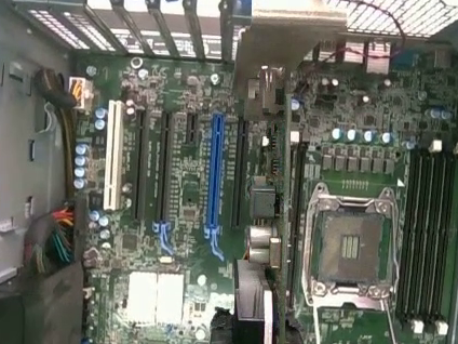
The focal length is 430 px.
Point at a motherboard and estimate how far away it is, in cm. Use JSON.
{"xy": [180, 176], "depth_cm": 34.8}
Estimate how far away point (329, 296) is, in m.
0.347
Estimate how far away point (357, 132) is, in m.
0.349
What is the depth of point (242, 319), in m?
0.126
